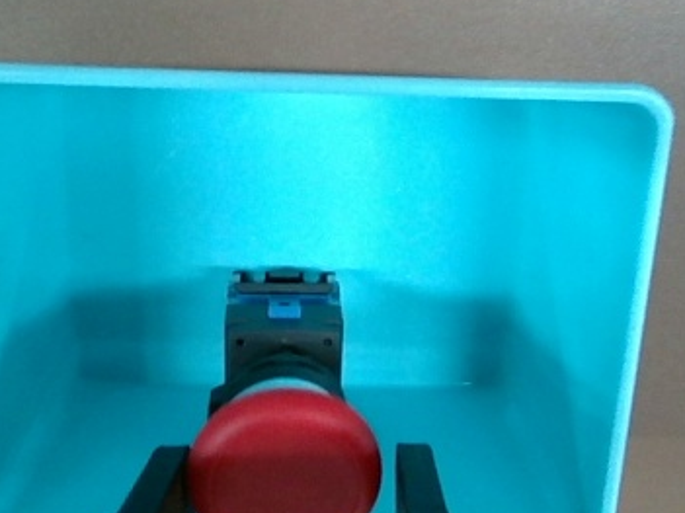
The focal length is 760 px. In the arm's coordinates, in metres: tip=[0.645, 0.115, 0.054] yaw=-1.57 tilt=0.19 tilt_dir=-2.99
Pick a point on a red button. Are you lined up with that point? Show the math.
Red button: pixel (285, 471)
Where the gripper would land: (294, 487)
Gap right in the picture ≈ -0.001 m
Gap up in the picture ≈ 0.015 m
Picture right, in the arm's axes = (cos(yaw), sin(yaw)) = (cos(-1.57), sin(-1.57)) = (0.001, -1.000)
Picture up, in the arm's axes = (-sin(yaw), cos(yaw)) = (1.000, 0.001)
Move = gap right × picture right + gap up × picture up = -0.001 × (0.001, -1.000) + 0.015 × (1.000, 0.001) = (0.015, 0.001) m
Goal = tip + move = (0.645, 0.115) + (0.015, 0.001) = (0.660, 0.116) m
Distance to move = √(0.015² + 0.001²) = 0.015 m
Lined up (within 0.02 m)? 0.015 < 0.02, so yes
